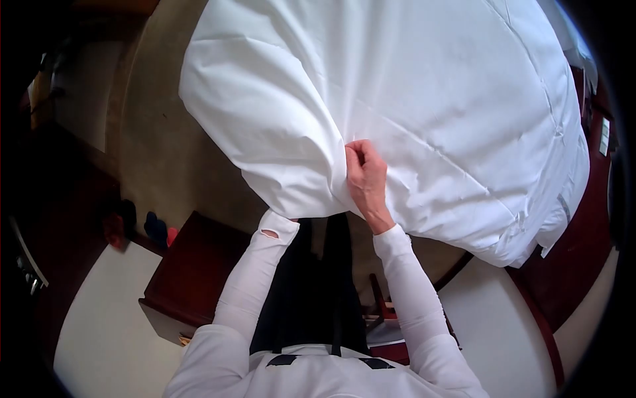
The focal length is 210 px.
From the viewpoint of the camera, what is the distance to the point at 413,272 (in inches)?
10.92

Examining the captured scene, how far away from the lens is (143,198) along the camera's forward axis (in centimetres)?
93.5

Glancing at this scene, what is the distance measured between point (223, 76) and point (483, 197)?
2.166 feet

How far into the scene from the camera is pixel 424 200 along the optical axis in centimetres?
40.7

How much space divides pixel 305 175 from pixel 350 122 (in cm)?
11.7

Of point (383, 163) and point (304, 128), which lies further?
point (383, 163)

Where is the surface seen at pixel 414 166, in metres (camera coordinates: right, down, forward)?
(0.204, -0.066, 0.370)

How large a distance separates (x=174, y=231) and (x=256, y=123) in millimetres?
1204

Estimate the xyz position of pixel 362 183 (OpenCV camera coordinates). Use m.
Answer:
(0.074, -0.023, 0.296)

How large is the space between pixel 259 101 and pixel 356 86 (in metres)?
0.15

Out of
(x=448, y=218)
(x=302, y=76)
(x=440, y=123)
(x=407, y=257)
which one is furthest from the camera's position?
(x=448, y=218)

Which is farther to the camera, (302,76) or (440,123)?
(440,123)

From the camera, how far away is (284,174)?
0.975 feet

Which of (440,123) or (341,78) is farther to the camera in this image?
(440,123)

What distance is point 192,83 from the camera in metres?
0.27

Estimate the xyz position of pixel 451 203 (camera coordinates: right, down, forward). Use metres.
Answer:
(0.340, 0.011, 0.418)

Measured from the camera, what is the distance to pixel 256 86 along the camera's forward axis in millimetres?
248

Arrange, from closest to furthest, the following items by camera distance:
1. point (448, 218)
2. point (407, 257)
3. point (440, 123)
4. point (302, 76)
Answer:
point (302, 76), point (407, 257), point (440, 123), point (448, 218)

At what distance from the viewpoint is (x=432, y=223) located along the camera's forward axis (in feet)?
1.47

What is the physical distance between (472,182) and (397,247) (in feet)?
1.04

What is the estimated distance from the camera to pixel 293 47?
0.803 feet

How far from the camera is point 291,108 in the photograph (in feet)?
0.83

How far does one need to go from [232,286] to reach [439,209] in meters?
0.47
